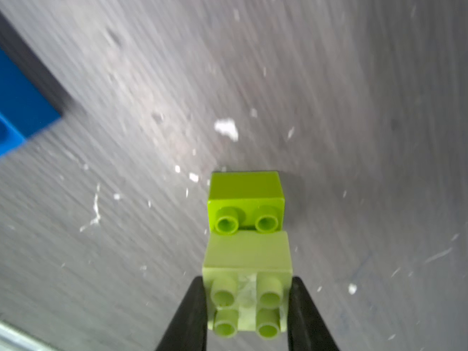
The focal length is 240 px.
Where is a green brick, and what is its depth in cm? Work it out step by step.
Position in the image: (245, 202)
Opposite edges: (207, 203), (284, 202)
Size in the image = √((284 - 207)² + (203 - 202)²) = 77 px
Actual size ≈ 3.0 cm
Distance from the camera = focal length · actual size / size in the image = 240 · 3.0 / 77 = 9.4 cm
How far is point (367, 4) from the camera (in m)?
0.082
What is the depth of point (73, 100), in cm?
9.2
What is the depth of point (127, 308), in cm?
15.6
